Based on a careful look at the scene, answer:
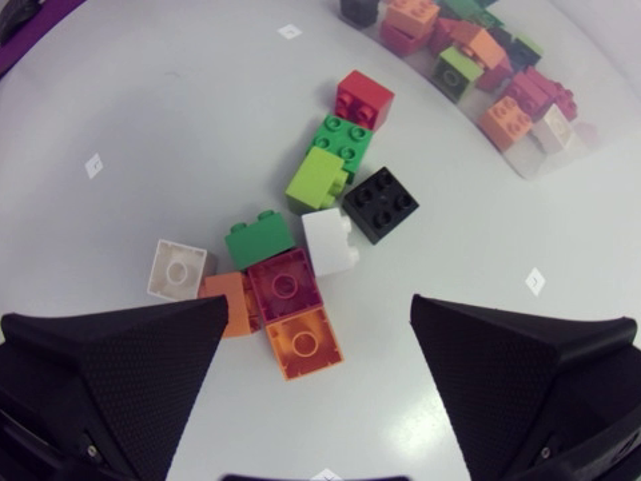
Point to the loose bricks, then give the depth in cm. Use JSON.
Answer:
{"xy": [325, 243], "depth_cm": 14.8}

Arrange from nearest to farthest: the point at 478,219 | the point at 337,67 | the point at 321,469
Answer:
the point at 321,469
the point at 478,219
the point at 337,67

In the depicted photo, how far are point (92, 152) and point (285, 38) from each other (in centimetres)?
18.9

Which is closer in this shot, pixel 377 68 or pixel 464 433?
pixel 464 433

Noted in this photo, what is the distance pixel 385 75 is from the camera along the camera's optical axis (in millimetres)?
209

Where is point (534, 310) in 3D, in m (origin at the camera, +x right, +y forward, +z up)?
(0.152, 0.174, -0.052)

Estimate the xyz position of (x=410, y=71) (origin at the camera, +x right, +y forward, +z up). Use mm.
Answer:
(73, 210, 136)

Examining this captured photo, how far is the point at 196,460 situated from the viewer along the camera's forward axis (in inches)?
5.86

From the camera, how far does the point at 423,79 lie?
0.209 meters

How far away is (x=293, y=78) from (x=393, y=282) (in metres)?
0.164

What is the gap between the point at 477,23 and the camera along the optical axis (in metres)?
0.125

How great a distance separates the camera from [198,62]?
20.9 centimetres

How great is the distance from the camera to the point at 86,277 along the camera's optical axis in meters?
0.171

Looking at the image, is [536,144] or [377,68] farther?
[377,68]

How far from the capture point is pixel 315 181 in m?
0.155

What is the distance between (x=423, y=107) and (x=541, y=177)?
114 mm

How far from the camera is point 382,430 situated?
158 millimetres

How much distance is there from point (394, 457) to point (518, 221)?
0.183 metres
